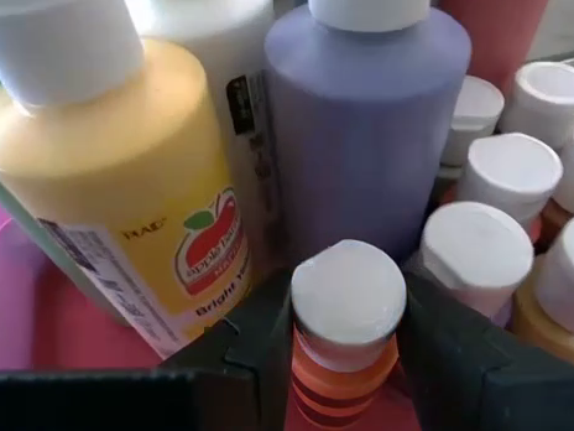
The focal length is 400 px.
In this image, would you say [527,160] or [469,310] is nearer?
[469,310]

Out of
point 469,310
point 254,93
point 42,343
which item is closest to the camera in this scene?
point 469,310

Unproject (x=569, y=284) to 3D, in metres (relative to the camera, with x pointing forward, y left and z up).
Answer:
(0.097, -0.071, -0.017)

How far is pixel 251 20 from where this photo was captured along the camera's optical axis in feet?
0.360

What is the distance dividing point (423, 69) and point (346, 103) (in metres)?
0.019

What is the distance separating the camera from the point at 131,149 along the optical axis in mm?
78

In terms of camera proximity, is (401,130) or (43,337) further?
(43,337)

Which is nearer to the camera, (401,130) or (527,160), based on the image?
(401,130)

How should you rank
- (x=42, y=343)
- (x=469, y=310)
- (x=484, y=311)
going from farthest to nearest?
(x=42, y=343)
(x=484, y=311)
(x=469, y=310)

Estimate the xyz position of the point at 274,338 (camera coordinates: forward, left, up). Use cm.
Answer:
(7.3, 0.2, -2.2)

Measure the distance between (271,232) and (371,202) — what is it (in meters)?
0.070

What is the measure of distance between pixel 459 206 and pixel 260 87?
0.223ft

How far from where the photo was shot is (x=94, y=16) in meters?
0.069

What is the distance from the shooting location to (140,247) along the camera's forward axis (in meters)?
0.094

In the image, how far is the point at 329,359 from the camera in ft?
0.306

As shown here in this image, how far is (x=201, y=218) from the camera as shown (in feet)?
0.326

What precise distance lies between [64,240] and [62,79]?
0.037 meters

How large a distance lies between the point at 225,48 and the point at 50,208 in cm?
6.0

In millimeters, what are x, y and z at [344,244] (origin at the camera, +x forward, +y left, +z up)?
(97, -14, -7)

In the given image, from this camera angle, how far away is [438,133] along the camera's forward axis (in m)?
0.095

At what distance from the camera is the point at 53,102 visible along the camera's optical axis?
0.075 meters

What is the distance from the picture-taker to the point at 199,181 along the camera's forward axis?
0.093 meters
